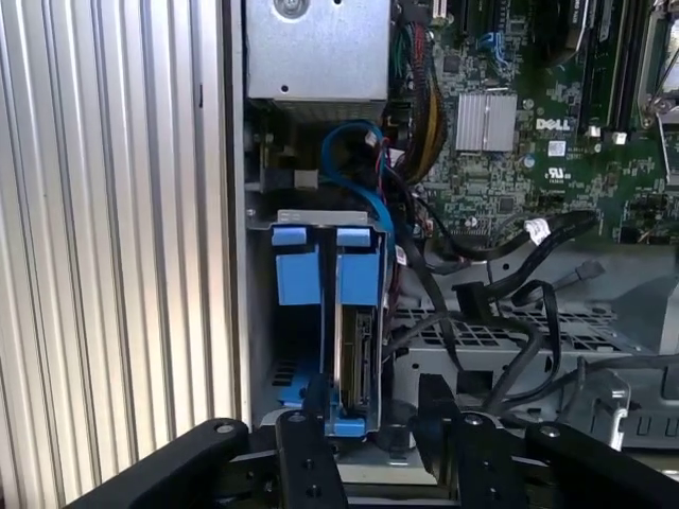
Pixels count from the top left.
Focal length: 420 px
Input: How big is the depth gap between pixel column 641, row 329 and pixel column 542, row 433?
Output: 182 mm
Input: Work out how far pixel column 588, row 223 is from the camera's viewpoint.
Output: 335 mm
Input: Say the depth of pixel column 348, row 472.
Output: 218 mm
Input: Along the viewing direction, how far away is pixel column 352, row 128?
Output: 258 mm
